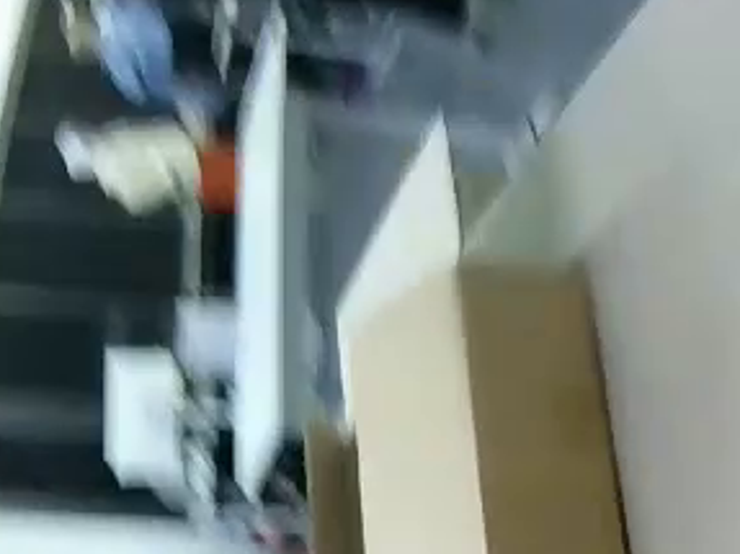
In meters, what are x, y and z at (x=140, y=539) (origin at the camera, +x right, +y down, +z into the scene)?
(-1.526, 1.670, 5.789)

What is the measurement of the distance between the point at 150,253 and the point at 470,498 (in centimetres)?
613.0

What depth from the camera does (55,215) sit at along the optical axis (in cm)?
621.1

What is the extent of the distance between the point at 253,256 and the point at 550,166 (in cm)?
181.4

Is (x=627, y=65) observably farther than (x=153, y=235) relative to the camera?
No

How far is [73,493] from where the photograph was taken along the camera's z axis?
5.745 m

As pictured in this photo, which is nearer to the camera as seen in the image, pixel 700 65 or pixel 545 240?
pixel 700 65

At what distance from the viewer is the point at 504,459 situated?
58.4cm

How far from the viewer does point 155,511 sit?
231.77 inches

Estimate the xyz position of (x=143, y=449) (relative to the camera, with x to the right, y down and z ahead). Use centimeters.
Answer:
(-142.1, 104.0, 560.0)

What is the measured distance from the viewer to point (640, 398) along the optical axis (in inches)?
22.89

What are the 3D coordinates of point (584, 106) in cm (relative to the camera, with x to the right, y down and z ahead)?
(16.2, -13.3, 69.8)

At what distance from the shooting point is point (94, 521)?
571.8cm

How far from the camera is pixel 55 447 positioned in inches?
229.27

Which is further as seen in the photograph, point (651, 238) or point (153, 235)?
point (153, 235)

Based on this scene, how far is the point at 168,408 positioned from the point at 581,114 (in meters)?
5.346

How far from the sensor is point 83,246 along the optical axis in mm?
6272

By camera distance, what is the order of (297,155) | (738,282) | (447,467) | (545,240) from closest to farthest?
(738,282) → (447,467) → (545,240) → (297,155)

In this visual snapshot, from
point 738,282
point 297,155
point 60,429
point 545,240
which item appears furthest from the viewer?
point 60,429

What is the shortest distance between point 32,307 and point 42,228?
1.825 feet

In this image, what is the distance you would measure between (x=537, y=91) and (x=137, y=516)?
4.209 meters

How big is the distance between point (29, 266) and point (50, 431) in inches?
43.96

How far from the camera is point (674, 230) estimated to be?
22.07 inches
